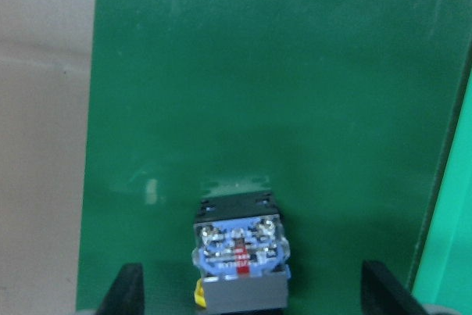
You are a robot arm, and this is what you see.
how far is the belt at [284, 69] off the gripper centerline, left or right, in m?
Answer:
Right 0.013 meters
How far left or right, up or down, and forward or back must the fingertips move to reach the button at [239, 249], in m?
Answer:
Left 0.006 meters, up 0.017 meters, back 0.016 meters
